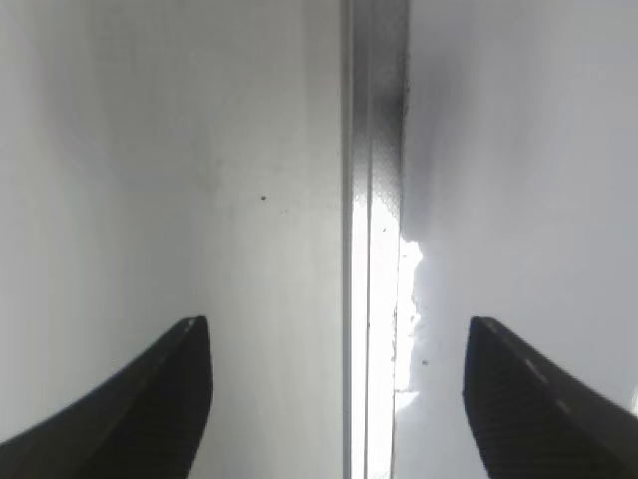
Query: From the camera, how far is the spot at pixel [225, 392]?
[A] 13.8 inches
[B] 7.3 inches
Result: B
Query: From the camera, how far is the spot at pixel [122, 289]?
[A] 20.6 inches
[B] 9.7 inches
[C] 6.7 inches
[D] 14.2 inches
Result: C
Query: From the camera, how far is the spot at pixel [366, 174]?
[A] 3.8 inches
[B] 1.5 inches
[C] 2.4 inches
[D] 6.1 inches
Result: D
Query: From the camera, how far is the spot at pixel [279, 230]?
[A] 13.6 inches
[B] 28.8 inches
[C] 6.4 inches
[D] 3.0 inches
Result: C
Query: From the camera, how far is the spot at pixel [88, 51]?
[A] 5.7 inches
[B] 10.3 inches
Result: A
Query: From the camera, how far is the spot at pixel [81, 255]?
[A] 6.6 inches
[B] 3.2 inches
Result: A
